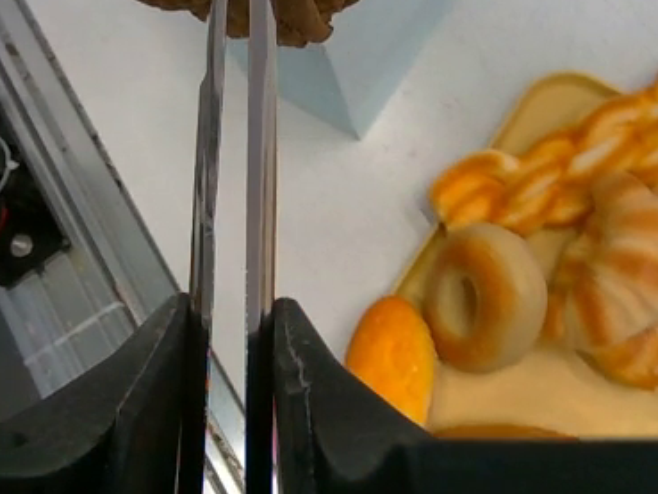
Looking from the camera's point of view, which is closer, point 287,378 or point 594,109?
point 287,378

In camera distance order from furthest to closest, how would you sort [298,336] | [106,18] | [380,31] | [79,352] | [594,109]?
[106,18]
[79,352]
[594,109]
[380,31]
[298,336]

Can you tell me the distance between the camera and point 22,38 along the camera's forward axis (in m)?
0.612

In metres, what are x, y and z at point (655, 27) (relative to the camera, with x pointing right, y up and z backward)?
(0.233, 0.158, -0.519)

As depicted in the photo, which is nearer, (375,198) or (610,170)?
(610,170)

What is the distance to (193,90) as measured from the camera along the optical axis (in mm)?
566

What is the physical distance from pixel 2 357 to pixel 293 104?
311mm

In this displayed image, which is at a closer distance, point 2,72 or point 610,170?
point 610,170

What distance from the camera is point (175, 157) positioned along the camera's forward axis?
1.829 ft

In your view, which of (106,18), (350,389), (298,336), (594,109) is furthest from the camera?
(106,18)

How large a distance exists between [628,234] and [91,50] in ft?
1.465

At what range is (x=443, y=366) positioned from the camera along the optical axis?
49.3cm

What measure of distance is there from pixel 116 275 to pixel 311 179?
0.573 ft

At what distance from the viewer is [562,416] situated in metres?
0.476

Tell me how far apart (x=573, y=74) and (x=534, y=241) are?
12.4 cm

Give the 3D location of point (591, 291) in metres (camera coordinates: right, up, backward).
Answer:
(0.150, -0.025, -0.418)

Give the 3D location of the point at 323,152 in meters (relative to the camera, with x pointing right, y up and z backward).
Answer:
(-0.005, 0.073, -0.539)

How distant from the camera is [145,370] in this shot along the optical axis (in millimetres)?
98

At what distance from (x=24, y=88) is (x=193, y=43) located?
6.46 inches

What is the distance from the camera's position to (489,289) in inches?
16.65

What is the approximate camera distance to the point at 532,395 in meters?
0.481

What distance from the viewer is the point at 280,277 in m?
0.526
